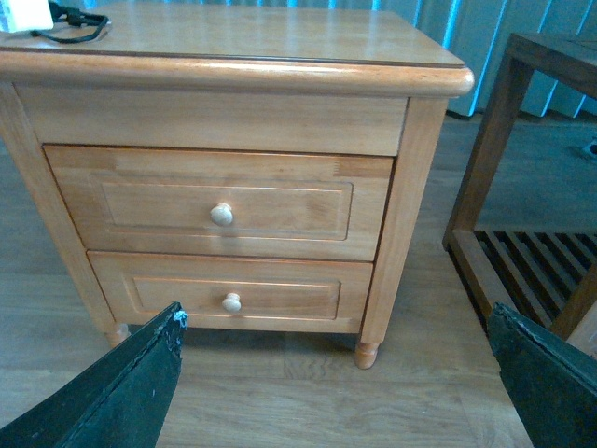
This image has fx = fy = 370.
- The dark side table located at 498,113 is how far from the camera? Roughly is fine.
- 0.67 meters
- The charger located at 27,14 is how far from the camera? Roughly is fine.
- 0.35 meters
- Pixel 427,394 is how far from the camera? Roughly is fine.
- 0.60 meters
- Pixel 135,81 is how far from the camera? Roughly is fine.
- 0.33 meters
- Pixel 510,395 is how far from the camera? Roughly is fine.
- 0.09 meters
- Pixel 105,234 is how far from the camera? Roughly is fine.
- 0.46 meters
